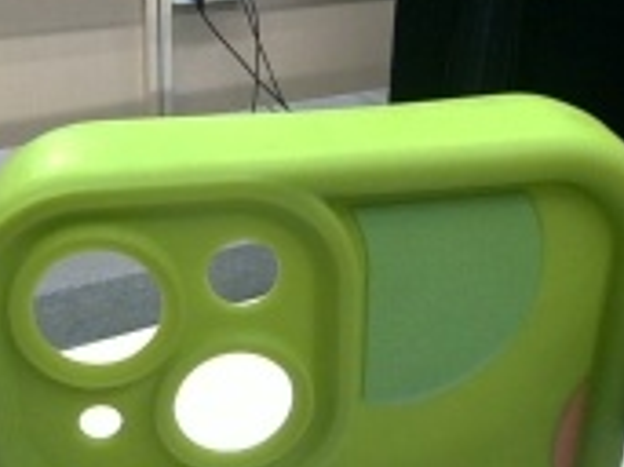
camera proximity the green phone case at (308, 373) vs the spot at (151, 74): The green phone case at (308, 373).
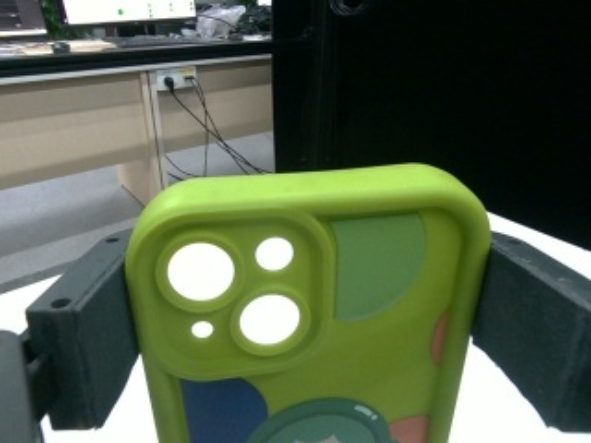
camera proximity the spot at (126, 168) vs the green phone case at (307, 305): The green phone case at (307, 305).
